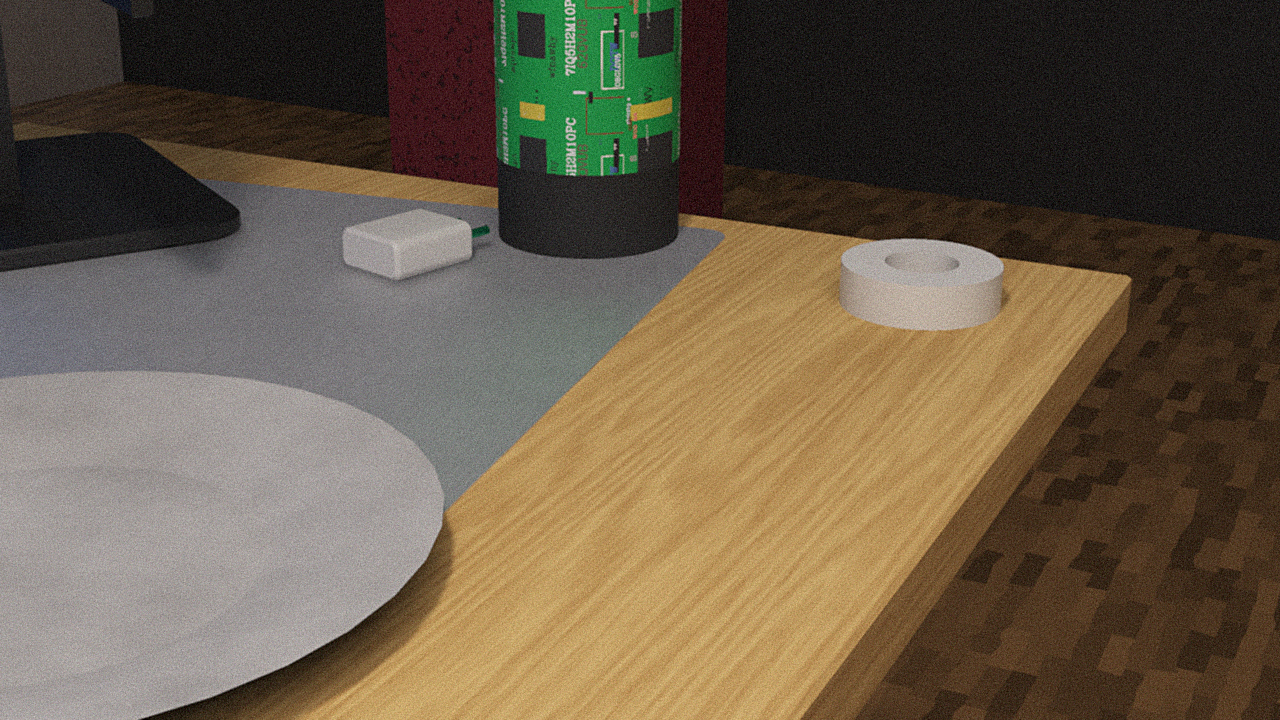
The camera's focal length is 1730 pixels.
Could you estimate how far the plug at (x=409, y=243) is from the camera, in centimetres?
Around 77 cm.

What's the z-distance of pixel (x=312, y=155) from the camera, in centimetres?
Around 379 cm.

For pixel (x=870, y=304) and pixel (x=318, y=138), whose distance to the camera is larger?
Pixel (x=318, y=138).

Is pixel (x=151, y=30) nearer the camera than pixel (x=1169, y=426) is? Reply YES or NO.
NO.

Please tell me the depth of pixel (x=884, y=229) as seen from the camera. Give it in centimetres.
Around 328 cm.

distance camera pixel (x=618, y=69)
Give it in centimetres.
Around 78 cm.

